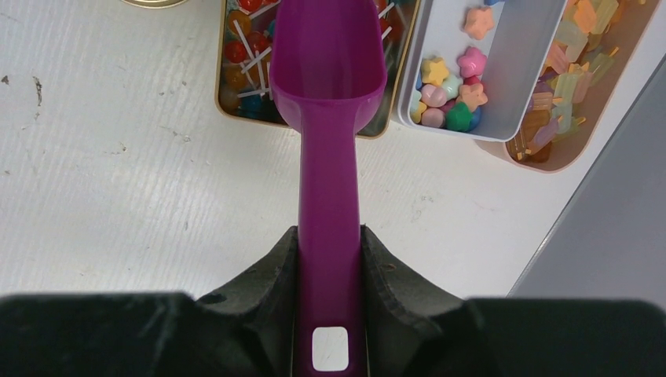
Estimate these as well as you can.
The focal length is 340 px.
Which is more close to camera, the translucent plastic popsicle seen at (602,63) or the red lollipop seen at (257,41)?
the red lollipop
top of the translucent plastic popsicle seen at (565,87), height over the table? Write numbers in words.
three centimetres
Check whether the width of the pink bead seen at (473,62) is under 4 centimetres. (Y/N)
Y
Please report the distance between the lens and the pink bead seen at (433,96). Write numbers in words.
twenty-seven centimetres
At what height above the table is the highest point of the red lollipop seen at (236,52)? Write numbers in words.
three centimetres
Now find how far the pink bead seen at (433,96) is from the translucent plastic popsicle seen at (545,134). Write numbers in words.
twelve centimetres
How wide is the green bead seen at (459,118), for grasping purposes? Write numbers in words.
two centimetres
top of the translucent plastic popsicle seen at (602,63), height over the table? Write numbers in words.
three centimetres
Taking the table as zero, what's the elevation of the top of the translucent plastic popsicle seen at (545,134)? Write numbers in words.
three centimetres
